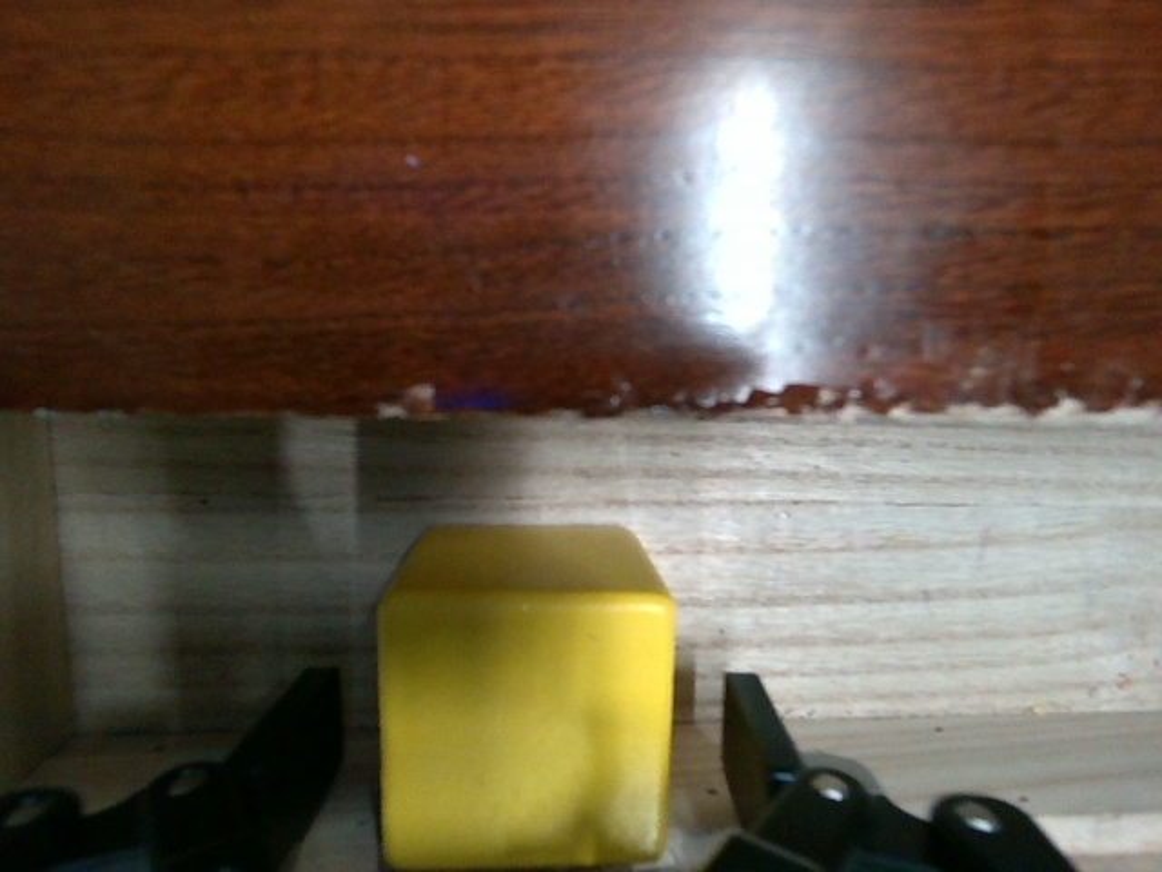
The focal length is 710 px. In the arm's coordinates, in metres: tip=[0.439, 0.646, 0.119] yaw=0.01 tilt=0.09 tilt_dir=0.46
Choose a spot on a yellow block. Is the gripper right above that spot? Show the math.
Yellow block: pixel (525, 700)
Where the gripper would land: (539, 694)
Error right in the picture ≈ -0.003 m
Error up in the picture ≈ 0.019 m
Picture right, in the arm's axes = (cos(yaw), sin(yaw)) = (cos(0.01), sin(0.01)) = (1.000, 0.010)
Picture up, in the arm's axes = (-sin(yaw), cos(yaw)) = (-0.010, 1.000)
Move = error right × picture right + error up × picture up = -0.003 × (1.000, 0.010) + 0.019 × (-0.010, 1.000) = (-0.003, 0.019) m
Target = tip + move = (0.439, 0.646) + (-0.003, 0.019) = (0.436, 0.665) m
Distance to move = √((-0.003)² + 0.019²) = 0.019 m
Lined up (within 0.02 m)? 0.019 < 0.02, so yes
